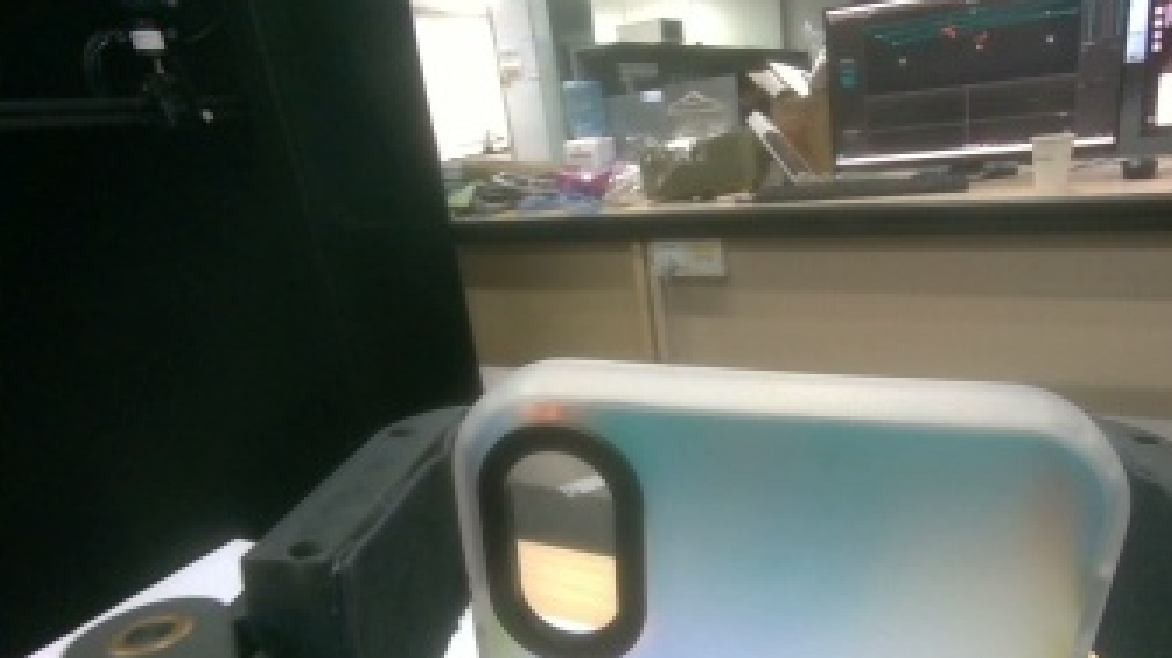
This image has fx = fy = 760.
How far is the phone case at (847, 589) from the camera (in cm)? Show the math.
True size ≈ 6.7 cm
Endpoints: (474, 589), (1107, 589)
Size in the image = 1107 - 474 = 633 px
Distance = focal length · true size / size in the image = 760 · 6.7 / 633 = 8.0 cm
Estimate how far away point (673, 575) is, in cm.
8.1
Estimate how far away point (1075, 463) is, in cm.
7.3
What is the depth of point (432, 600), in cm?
8.6
